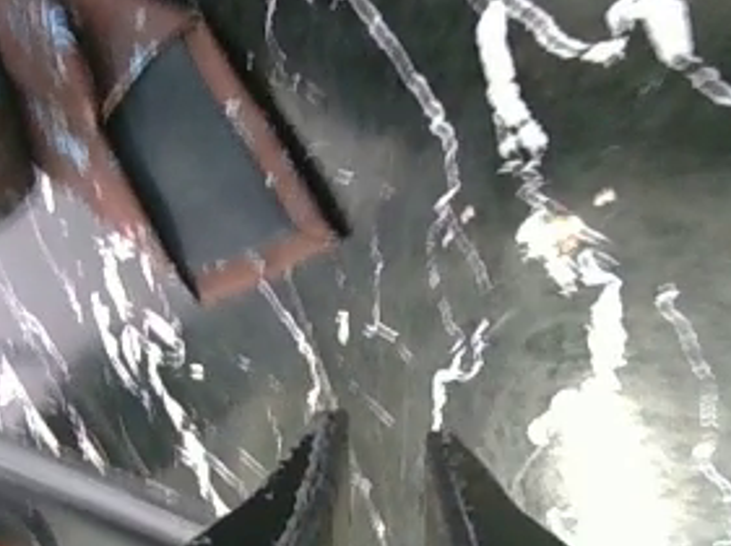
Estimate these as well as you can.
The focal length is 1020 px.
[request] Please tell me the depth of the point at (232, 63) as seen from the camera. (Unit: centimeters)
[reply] Approx. 22.2 cm.
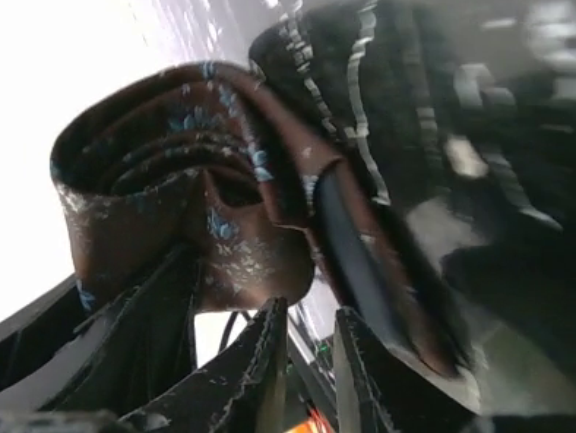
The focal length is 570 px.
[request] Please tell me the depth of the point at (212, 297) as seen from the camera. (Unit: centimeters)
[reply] Approx. 23.3 cm.
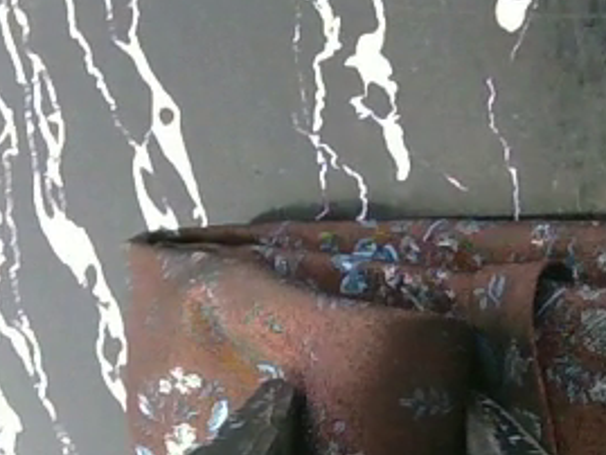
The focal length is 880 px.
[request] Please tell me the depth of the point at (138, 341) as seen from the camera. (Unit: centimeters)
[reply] Approx. 18.0 cm.
